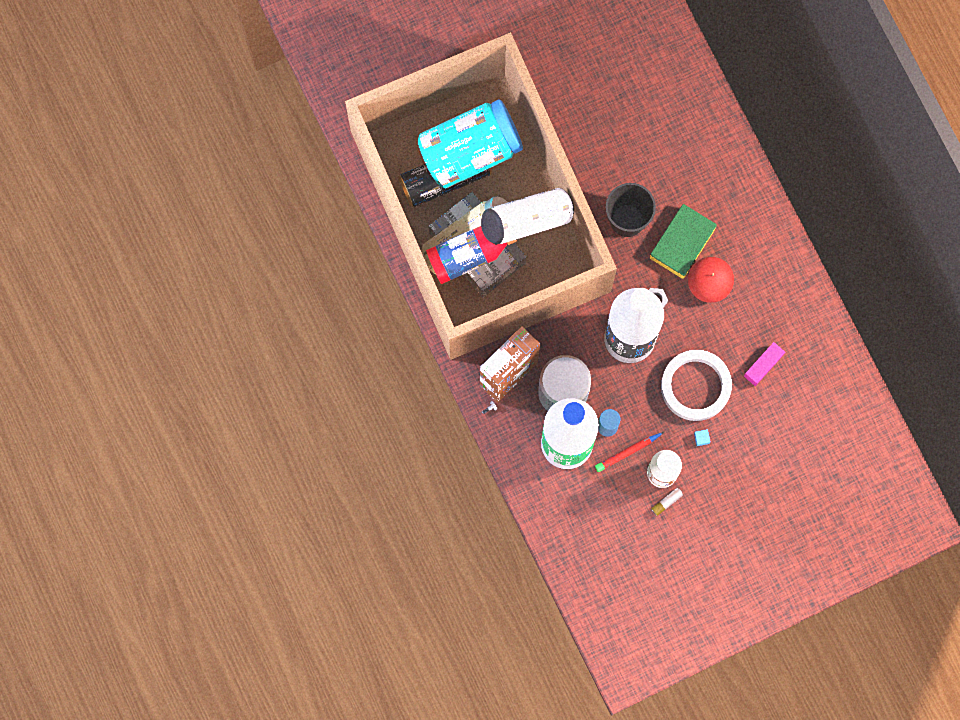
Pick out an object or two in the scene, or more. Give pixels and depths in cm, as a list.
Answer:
- box (509,364): 383.5 cm

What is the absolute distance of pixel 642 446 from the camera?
3.975m

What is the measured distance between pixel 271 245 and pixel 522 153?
0.938 metres

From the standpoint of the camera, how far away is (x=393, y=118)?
4045 millimetres

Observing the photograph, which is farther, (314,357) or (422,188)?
(314,357)

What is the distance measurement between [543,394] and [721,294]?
0.311m

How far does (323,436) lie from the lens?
15.813 feet

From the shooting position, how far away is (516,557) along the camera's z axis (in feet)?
15.693

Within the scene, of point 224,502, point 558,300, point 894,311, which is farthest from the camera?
point 224,502

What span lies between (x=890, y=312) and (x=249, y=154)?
1.205 metres

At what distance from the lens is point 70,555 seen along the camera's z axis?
15.694 ft

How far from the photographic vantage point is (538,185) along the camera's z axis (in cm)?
404.9

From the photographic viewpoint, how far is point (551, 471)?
13.053 feet

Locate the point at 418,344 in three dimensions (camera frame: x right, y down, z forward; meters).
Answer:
(-0.110, -0.028, 4.848)

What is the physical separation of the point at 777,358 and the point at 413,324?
1.039 m

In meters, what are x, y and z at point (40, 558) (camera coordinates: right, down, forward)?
(-0.777, 0.351, 4.783)

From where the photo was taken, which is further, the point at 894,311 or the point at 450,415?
the point at 450,415

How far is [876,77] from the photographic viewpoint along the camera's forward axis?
3.933 m
